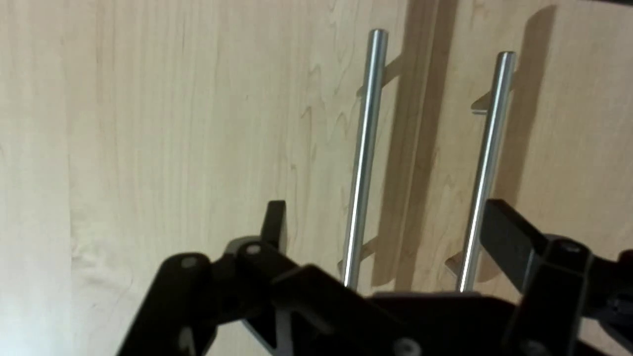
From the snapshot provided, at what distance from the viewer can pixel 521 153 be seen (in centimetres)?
28.8

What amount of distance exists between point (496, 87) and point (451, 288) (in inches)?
6.52

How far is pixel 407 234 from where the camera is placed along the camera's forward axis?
0.288 meters

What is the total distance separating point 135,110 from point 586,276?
0.826 ft

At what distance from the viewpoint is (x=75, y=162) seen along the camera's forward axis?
0.798 feet

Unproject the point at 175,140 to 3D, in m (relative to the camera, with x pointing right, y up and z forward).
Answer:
(-0.098, 0.027, 0.248)

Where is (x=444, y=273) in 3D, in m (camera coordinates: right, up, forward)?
(0.104, -0.078, 0.302)

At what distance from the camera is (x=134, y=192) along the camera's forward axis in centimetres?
25.2

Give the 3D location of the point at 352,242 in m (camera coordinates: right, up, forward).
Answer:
(0.023, -0.043, 0.246)

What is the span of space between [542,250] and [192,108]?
215mm

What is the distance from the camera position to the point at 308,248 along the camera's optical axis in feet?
0.903

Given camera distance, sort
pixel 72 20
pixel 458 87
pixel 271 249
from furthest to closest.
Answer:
pixel 458 87 → pixel 72 20 → pixel 271 249

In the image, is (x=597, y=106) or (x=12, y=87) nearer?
(x=12, y=87)

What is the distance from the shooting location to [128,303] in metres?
0.268

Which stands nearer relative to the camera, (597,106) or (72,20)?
(72,20)

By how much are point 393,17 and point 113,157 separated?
213 millimetres

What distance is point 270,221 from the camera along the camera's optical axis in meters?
0.134

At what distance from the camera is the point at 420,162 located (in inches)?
10.93

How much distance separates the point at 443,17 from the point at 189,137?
19.7cm

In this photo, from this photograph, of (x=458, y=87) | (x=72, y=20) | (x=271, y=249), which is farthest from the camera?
(x=458, y=87)

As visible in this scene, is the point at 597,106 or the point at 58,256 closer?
the point at 58,256

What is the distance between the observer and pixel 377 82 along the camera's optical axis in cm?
22.3

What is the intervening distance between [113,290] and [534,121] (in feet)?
1.125
